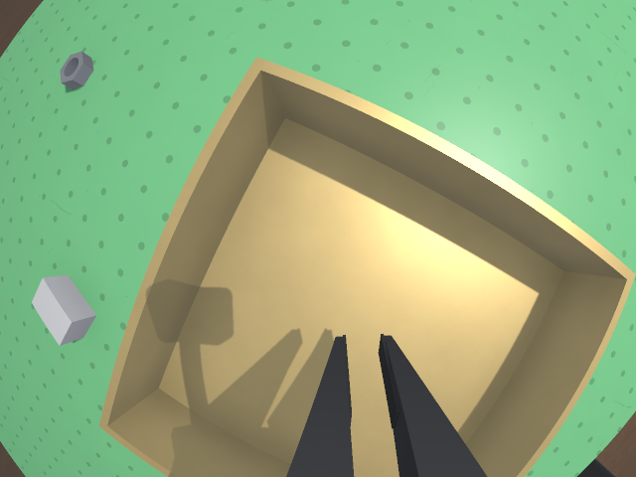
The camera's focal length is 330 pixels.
please estimate depth for the bin at (361,260) -> I'd say 21.2 cm.
So how far away from us is point (53,428) in this picture? -> I'd say 24.3 cm.
The block at (63,309): less than 40 cm from camera? Yes or no? -> yes
How far does the camera sit from the nut at (80,72)? -> It's roughly 22.6 cm from the lens.
Let me know the depth of point (591,154). -> Maybe 19.9 cm.
point (467,7) vs point (56,427), which is further away -> It's point (56,427).
